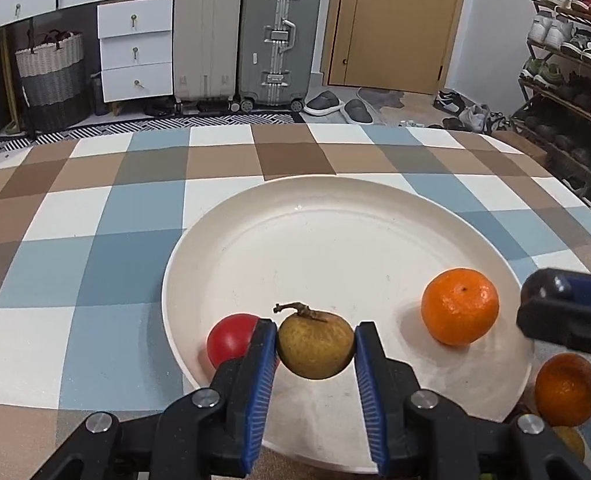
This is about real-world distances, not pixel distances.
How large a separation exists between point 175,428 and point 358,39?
8.285 ft

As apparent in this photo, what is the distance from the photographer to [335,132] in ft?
1.390

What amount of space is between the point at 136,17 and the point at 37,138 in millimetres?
805

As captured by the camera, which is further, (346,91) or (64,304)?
(346,91)

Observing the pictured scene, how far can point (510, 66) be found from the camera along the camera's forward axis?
179.1 cm

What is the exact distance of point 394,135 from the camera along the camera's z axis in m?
0.439

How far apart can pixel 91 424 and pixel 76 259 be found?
0.655 feet

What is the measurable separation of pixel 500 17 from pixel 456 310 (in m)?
2.555

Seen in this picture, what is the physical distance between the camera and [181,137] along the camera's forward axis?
1.250 ft

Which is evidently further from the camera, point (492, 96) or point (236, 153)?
point (492, 96)

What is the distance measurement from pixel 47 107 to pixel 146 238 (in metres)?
1.859

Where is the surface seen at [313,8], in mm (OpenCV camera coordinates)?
(73, -1105, 1442)

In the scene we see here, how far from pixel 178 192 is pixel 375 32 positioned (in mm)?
2356

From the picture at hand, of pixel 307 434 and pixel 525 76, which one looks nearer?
pixel 307 434

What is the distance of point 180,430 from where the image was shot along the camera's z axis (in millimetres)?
66

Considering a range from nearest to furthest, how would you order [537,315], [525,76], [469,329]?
[537,315] → [469,329] → [525,76]

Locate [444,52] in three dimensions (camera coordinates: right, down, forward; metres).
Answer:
(1.111, -1.423, 2.259)

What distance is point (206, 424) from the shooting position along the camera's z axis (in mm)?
71

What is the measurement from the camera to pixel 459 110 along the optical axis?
7.058 feet

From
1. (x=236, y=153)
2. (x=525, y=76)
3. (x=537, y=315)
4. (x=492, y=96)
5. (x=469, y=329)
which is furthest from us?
(x=492, y=96)

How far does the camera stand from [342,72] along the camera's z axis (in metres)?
2.270

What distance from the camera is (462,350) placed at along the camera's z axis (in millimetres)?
191

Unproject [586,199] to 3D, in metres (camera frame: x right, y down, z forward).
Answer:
(1.351, -0.191, 1.249)
